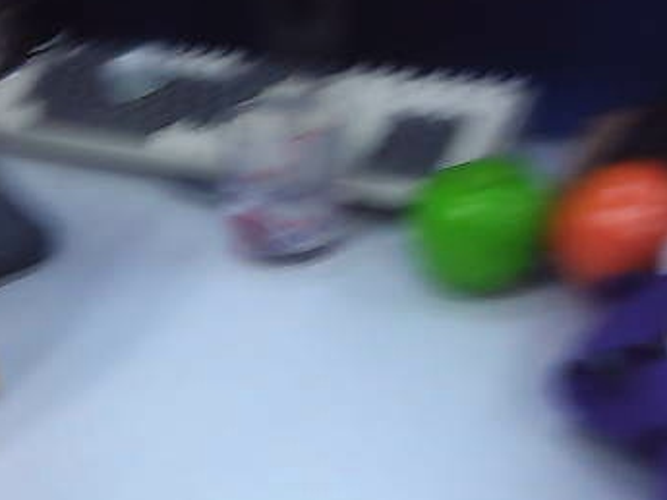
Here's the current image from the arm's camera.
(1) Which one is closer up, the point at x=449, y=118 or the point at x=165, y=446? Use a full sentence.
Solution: From the camera's viewpoint, the closer of the point at x=449, y=118 and the point at x=165, y=446 is the point at x=165, y=446.
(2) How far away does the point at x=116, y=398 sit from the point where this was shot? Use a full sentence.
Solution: Measured from the camera, the point at x=116, y=398 is 45.7 centimeters away.
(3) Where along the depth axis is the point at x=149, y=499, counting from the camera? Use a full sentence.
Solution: The point at x=149, y=499 lies at roughly 39.6 centimeters from the camera.
